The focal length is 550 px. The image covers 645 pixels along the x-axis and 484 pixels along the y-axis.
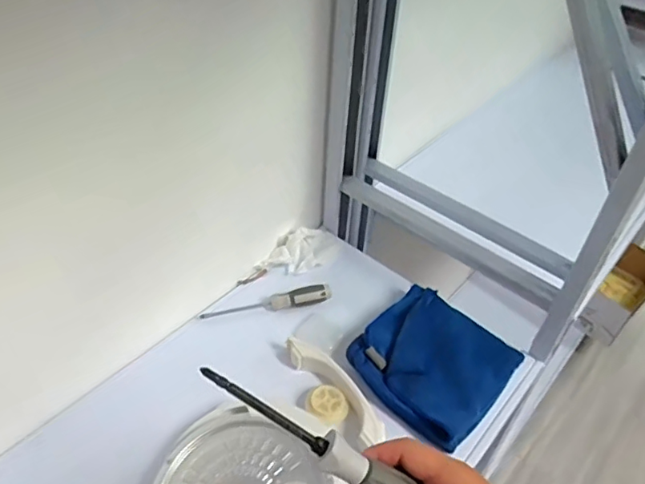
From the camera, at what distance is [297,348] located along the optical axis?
70.4 centimetres

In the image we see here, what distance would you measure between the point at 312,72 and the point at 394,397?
1.454 ft

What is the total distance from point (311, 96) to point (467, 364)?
0.421 meters

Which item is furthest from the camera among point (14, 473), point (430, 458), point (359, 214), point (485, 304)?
point (485, 304)

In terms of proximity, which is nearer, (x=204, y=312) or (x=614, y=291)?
(x=204, y=312)

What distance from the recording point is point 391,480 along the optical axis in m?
0.368

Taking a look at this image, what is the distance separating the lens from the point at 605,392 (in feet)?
6.273

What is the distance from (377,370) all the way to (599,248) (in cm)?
29.8

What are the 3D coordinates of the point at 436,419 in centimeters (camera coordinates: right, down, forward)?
(13.3, 20.7, 63.6)

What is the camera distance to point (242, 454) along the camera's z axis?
59.5cm

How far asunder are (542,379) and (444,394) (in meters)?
1.250

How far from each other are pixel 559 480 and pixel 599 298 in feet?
2.257

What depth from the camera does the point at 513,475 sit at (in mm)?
1720

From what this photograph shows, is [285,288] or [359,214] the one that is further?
[359,214]

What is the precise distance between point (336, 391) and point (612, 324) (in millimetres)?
1430

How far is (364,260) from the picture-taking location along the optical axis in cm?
87.0

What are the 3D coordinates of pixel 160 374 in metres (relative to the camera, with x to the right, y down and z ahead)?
(-0.213, 0.175, 0.718)

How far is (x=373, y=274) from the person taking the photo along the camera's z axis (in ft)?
2.786

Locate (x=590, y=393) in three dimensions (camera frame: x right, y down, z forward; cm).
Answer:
(94.6, 53.7, 192.8)

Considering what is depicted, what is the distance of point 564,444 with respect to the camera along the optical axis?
6.368ft

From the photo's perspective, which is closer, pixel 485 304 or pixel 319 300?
pixel 319 300

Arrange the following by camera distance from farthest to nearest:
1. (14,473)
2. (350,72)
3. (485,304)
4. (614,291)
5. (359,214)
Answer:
(614,291) > (485,304) > (359,214) > (350,72) > (14,473)

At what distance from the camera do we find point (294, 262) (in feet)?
2.791
